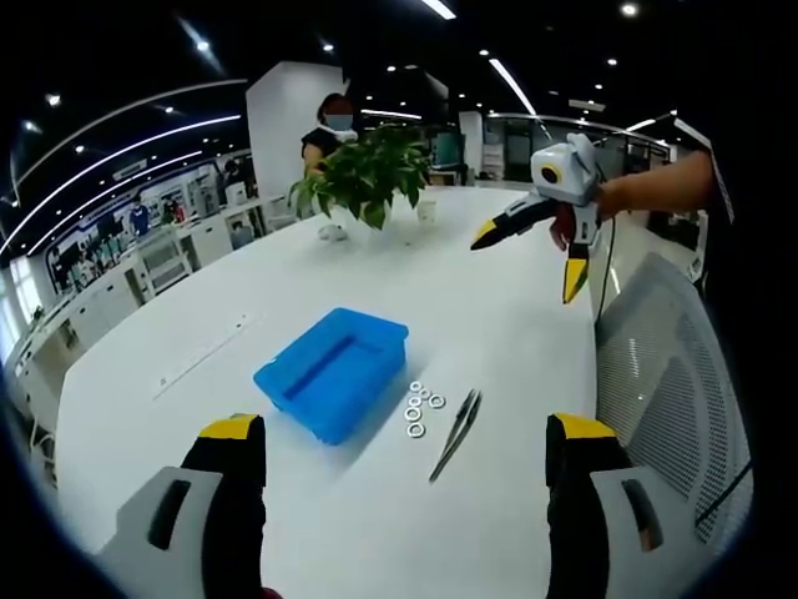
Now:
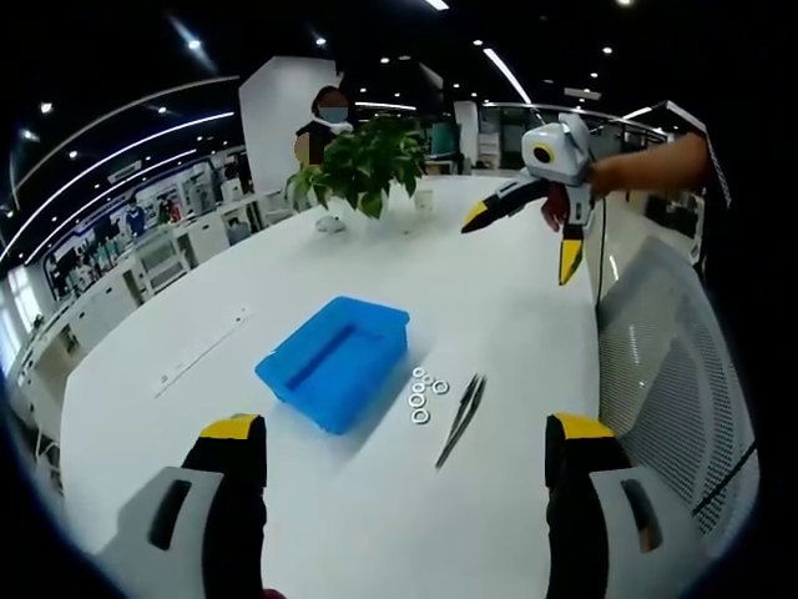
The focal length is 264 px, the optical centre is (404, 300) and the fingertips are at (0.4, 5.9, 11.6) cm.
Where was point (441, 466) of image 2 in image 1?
[435, 479]
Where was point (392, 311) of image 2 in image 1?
[391, 324]
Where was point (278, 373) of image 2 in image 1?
[276, 382]
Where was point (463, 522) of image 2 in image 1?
[456, 533]
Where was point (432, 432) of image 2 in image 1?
[427, 446]
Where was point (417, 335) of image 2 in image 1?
[415, 349]
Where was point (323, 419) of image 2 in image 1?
[320, 430]
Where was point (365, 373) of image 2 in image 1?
[364, 385]
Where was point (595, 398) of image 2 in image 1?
[592, 412]
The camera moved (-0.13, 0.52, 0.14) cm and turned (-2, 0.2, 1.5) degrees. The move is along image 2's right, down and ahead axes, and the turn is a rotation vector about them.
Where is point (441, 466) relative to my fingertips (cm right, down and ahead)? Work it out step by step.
In image 1: (435, 479)
Lens distortion: too large to triangulate
Depth by eye ~ 20.9 cm
Right of the camera ~ 3.4 cm
Down from the camera ~ 15.4 cm
From the fingertips = (right, down, depth) - fingertips = (3.4, 15.4, 20.9) - (0.4, 5.9, 11.6) = (3.0, 9.5, 9.3) cm
Would the fingertips close on that exact spot? no
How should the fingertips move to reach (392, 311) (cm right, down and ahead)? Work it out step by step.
In image 1: (391, 324)
Lens distortion: small
With the camera's turn undone = (391, 324) rotated by (2, -0.2, -1.5) degrees = (391, 315)
Disparity in y = 315 - 311 = 4 px, too small to triangulate
Depth by eye ~ 33.5 cm
Right of the camera = (x - centre x) * depth / focal length = (392 - 404) * 33.5 / 264 = -1.5 cm
Down from the camera = (y - centre y) * depth / focal length = (311 - 300) * 33.5 / 264 = 1.4 cm
From the fingertips = (right, down, depth) - fingertips = (-1.5, 1.4, 33.5) - (0.4, 5.9, 11.6) = (-1.9, -4.5, 21.9) cm
Would the fingertips close on that exact spot? no
